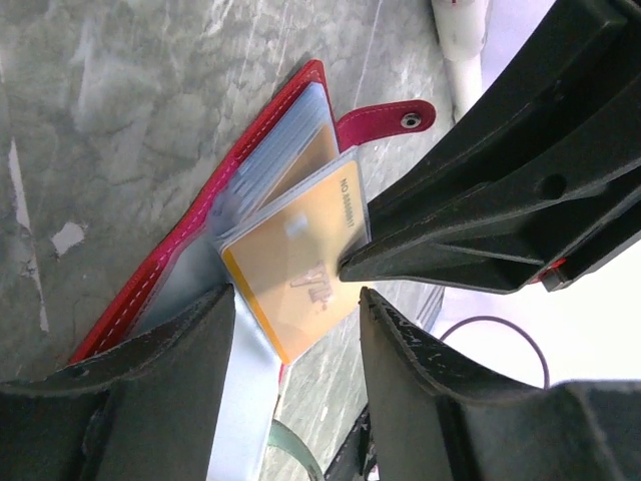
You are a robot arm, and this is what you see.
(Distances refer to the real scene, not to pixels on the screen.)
Tell me the distance between the spot at pixel [11, 70] and the spot at pixel [162, 150].
Answer: The 3D distance between the spot at pixel [11, 70] and the spot at pixel [162, 150] comes to 0.040 metres.
Tell me the distance between the spot at pixel [185, 141] and the spot at pixel [572, 177].
Answer: The 3D distance between the spot at pixel [185, 141] and the spot at pixel [572, 177] comes to 0.118 metres.
Tell me the distance between the spot at pixel [309, 227] and the spot at pixel [160, 102].
Answer: The 3D distance between the spot at pixel [309, 227] and the spot at pixel [160, 102] comes to 0.063 metres.
Find the distance between the spot at pixel [309, 227] and the camera.
Answer: In camera coordinates, the spot at pixel [309, 227] has a depth of 0.150 metres.
